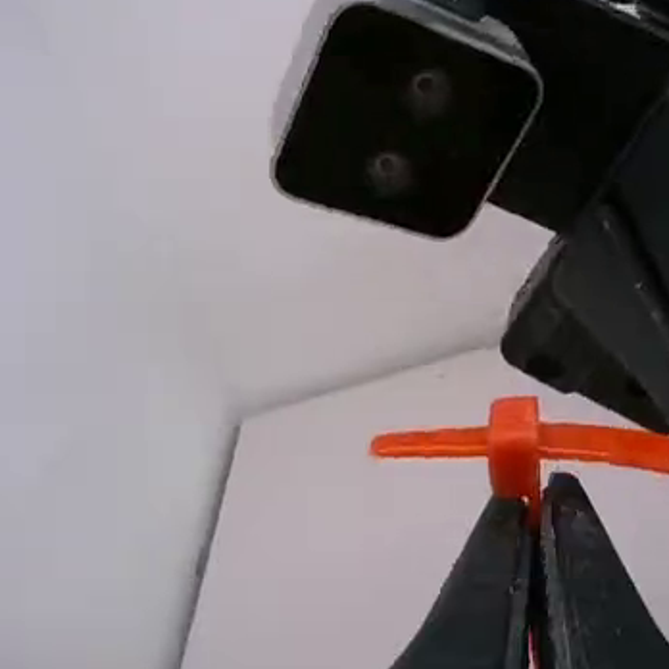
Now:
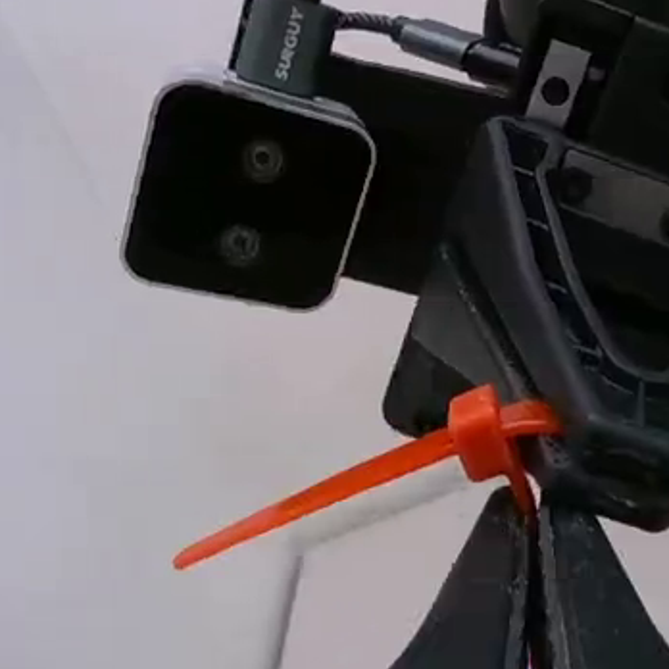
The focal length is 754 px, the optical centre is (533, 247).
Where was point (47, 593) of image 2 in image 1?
out of view
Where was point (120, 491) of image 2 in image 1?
[66, 341]
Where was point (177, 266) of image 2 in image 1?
moved
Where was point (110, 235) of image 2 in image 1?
[57, 80]
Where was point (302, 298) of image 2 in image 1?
moved
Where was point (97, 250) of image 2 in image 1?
[43, 94]
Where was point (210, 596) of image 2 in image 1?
[152, 453]
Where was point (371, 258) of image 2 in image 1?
moved
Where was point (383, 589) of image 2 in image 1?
[323, 459]
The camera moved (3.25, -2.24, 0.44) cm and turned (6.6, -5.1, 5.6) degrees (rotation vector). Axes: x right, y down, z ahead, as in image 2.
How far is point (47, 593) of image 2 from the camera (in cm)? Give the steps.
Same point in image 1: out of view, so can't triangulate
Estimated depth ≈ 53.3 cm
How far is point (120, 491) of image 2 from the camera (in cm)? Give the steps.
Same point in image 1: (66, 341)
Lens distortion: small
Corrected for the turn = (66, 341) rotated by (-6.6, 5.1, -5.6) degrees = (159, 465)
Disparity in x = 159 - 120 = 39 px
Pixels from centre = 159 - 533 = -374 px
Depth = (focal length · move right - pixels from centre · move ahead) / disparity = (754 · 3.25 - (-374) · 0.44) / 39 = (2450.5 - (-164.56)) / 39 = 2615.06 / 39 = 67.1 cm
